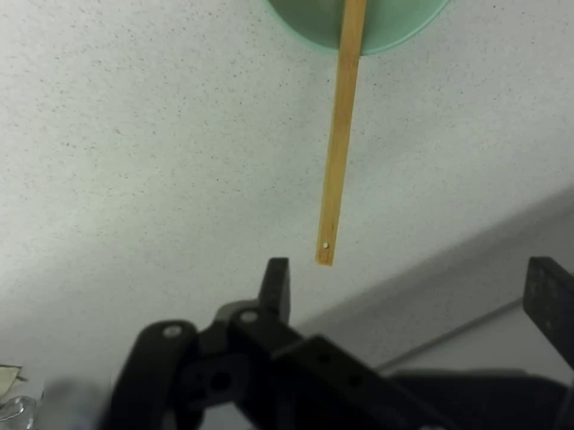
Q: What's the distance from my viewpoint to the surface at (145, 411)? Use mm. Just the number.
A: 86
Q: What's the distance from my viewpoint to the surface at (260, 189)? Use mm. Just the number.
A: 527
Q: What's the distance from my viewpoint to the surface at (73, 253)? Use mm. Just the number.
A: 544
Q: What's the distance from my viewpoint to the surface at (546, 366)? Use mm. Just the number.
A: 526
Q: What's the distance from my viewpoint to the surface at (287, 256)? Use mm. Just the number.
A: 608
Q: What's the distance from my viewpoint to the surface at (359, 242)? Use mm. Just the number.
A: 612
